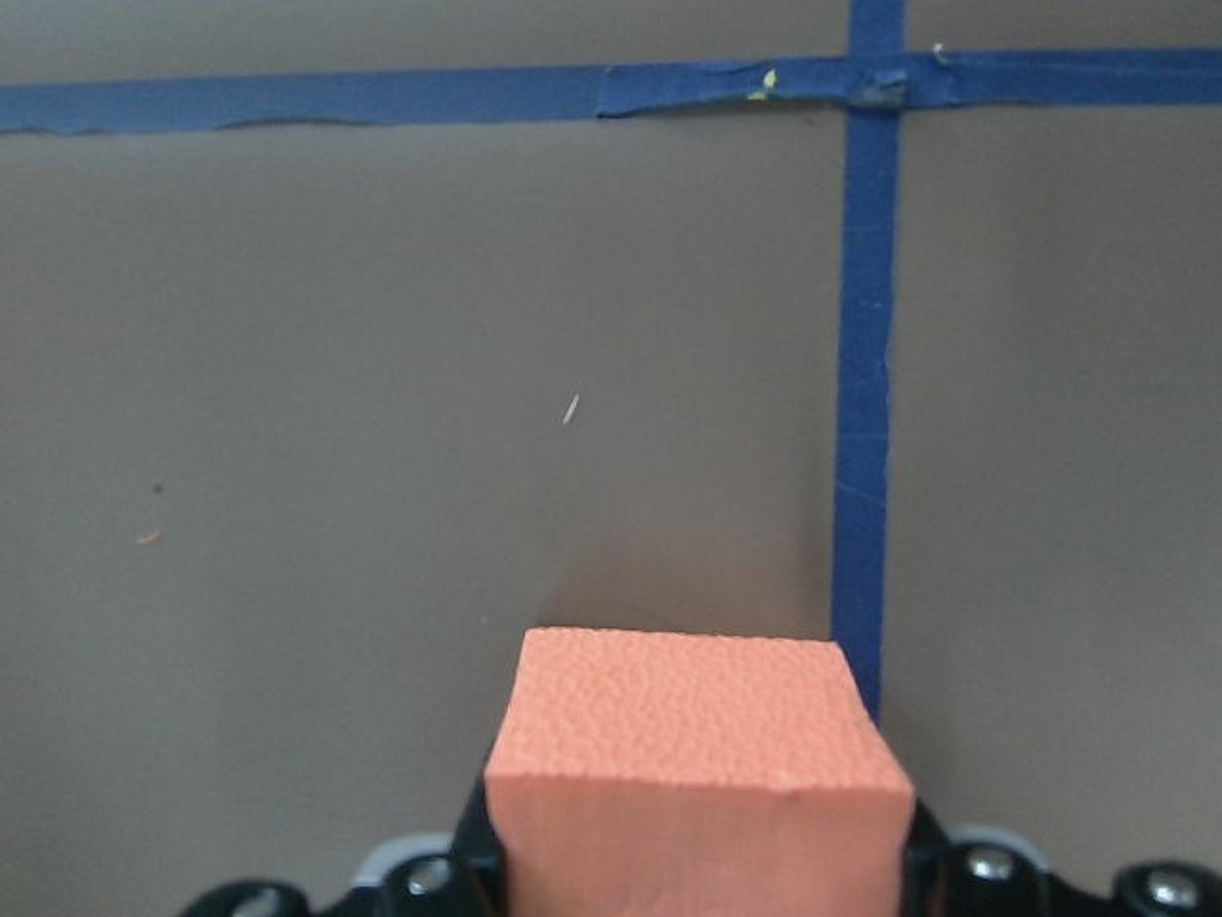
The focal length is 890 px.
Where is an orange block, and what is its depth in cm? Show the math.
Location: (676, 774)
Edge pixels: (485, 772), (902, 772)
Apparent size = 902 - 485 = 417 px
True size: about 5.5 cm
Distance = focal length * true size / apparent size = 890 * 5.5 / 417 = 11.7 cm
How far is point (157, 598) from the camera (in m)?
0.18
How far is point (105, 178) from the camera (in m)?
0.17
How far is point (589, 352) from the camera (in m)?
0.17
